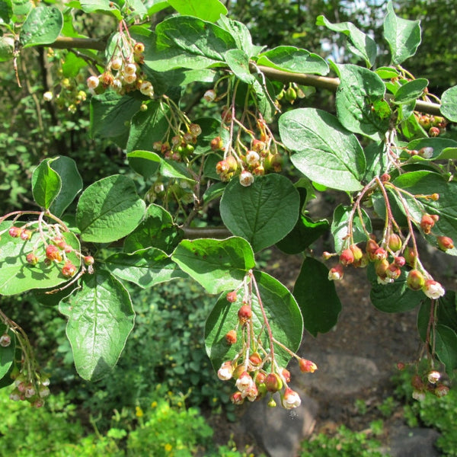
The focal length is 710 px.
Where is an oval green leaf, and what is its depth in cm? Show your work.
Pixel: (275, 315)
Endpoints: (205, 339), (298, 308)
Size in pixels = √((298 − 205)² + (339 − 308)²) = 98 px
Actual size ≈ 3.9 cm
Distance from the camera = focal length × actual size / size in pixels = 710 × 3.9 / 98 = 28.3 cm
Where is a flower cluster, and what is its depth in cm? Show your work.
Pixel: (257, 358)
Endpoints: (235, 291), (273, 405)
Size in pixels = √((273 − 235)² + (405 − 291)²) = 120 px
Actual size ≈ 4.7 cm
Distance from the camera = focal length × actual size / size in pixels = 710 × 4.7 / 120 = 27.8 cm
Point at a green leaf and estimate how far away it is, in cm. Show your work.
Pixel: (98, 324)
Endpoints: (92, 380), (103, 270)
Size in pixels = √((103 − 92)² + (380 − 270)²) = 111 px
Actual size ≈ 4.5 cm
Distance from the camera = focal length × actual size / size in pixels = 710 × 4.5 / 111 = 28.8 cm
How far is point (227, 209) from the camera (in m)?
0.30
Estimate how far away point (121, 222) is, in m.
0.31
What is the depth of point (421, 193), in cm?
29.3
